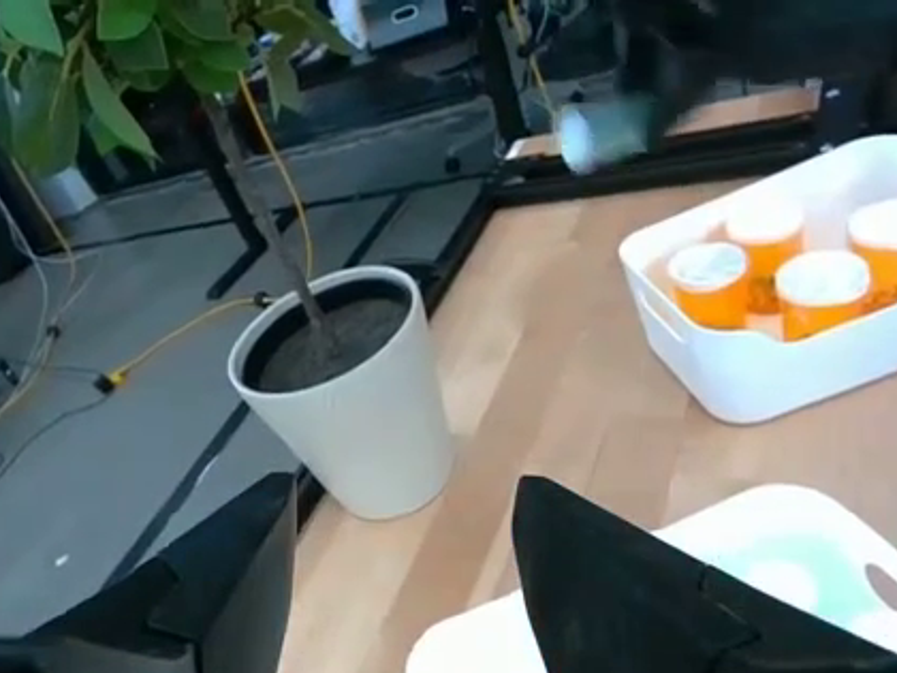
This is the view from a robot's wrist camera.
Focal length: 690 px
How far to the left or right of where the gripper is pointing is the white cap at <825, 276>? For the white cap at <825, 276>: 0.269 metres to the right.
How far should the end effector advance along its axis to be level with the white cap at <825, 276>? 0.304 metres forward.
State the distance between the gripper fingertips and the white pot at <362, 426>. My estimate: 0.314 metres.
